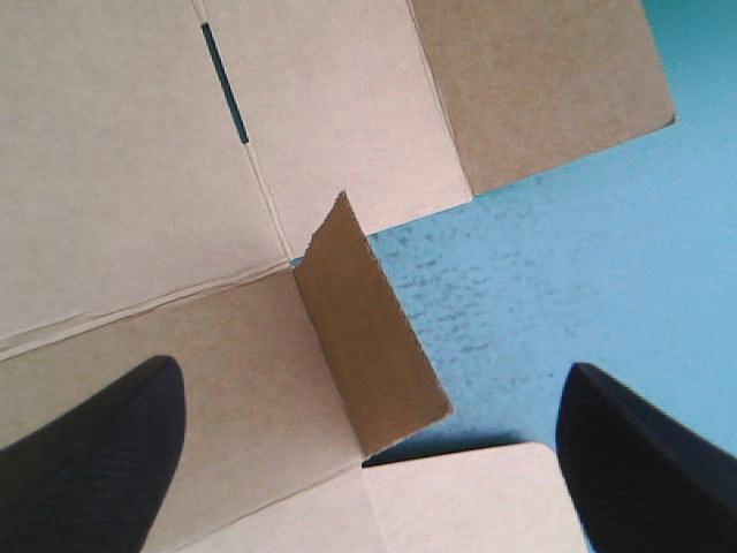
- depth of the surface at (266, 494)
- 0.262 meters.
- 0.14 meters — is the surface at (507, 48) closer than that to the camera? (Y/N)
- N.
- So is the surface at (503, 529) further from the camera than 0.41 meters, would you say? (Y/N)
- N.
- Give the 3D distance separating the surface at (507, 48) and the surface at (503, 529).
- 0.251 meters.
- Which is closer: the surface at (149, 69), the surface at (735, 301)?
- The surface at (149, 69).
